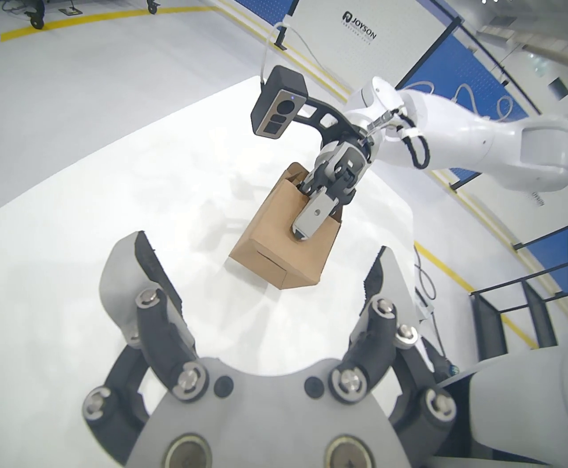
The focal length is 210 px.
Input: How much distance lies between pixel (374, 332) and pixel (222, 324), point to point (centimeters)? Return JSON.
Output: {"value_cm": 20.3}
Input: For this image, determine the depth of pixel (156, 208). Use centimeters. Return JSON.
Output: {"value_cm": 26.8}
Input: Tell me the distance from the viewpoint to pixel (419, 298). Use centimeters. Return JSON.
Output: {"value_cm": 132.4}
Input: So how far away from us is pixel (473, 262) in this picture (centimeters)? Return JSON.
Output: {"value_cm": 198.8}
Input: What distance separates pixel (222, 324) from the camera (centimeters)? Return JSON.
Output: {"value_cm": 24.1}
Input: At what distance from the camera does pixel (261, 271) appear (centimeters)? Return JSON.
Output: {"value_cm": 23.2}
